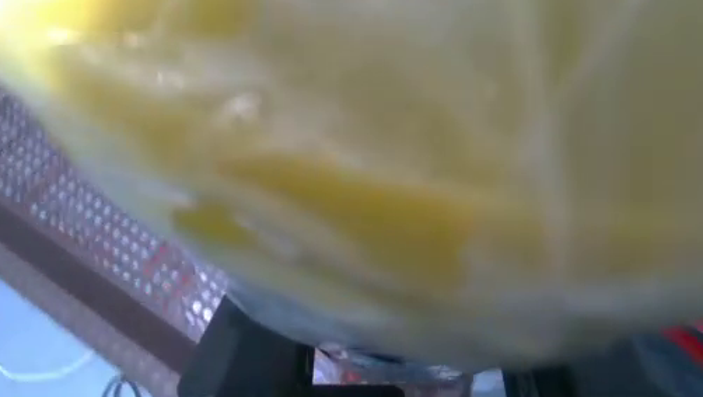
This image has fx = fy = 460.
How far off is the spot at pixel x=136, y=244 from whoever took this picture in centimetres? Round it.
39 cm
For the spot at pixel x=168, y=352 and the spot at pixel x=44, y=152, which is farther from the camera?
the spot at pixel x=44, y=152
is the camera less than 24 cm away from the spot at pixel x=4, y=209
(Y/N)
N
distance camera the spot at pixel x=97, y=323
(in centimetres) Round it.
32 cm
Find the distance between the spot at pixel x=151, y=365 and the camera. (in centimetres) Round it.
31 cm
